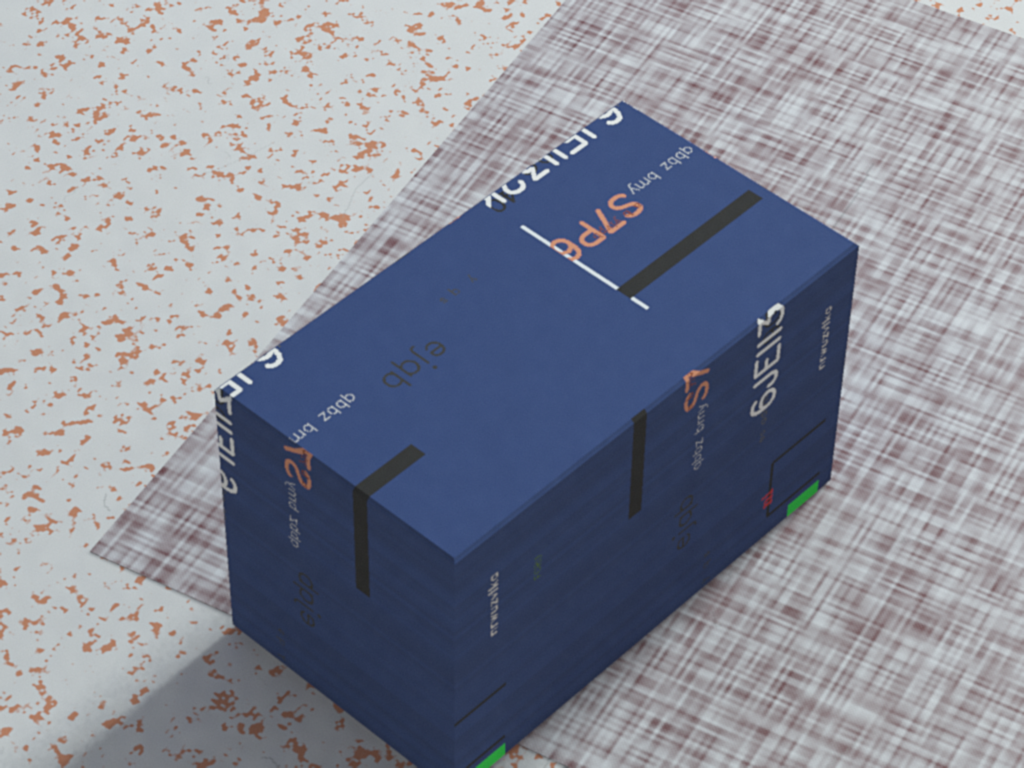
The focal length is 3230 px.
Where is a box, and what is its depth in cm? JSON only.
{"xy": [533, 437], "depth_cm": 63.1}
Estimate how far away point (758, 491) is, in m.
0.696
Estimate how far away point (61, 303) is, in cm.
76.1
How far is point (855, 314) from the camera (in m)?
0.761
